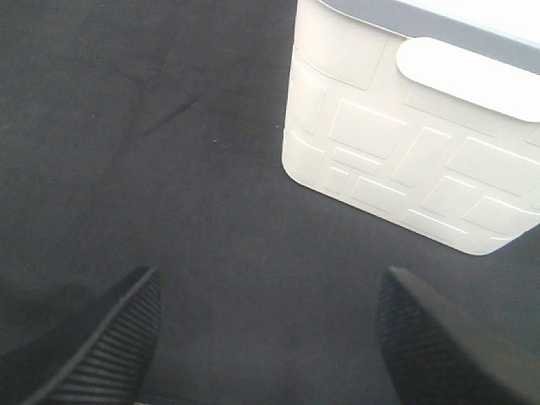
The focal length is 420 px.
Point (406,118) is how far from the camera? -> About 27.8 centimeters
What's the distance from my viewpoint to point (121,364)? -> About 9.1 centimeters
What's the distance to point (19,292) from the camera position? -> About 32.4 centimeters
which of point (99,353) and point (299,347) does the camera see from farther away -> Point (299,347)
